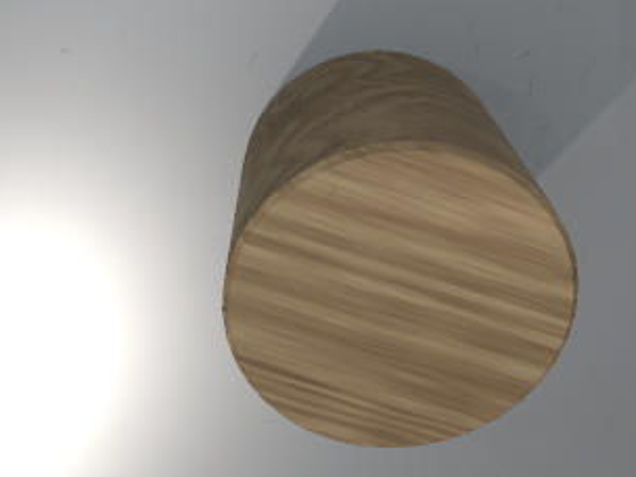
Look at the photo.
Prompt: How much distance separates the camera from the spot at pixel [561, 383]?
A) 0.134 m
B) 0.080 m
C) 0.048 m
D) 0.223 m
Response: D)

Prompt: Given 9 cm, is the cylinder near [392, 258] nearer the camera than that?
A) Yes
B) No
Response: B)

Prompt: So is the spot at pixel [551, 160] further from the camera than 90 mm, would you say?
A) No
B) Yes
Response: B)

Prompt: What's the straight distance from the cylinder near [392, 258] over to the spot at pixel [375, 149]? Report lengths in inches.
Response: 0.8 in

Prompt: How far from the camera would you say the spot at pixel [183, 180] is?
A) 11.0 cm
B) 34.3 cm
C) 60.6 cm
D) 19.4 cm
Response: D)

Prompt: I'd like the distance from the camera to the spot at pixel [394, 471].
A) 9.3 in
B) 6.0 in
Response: A)

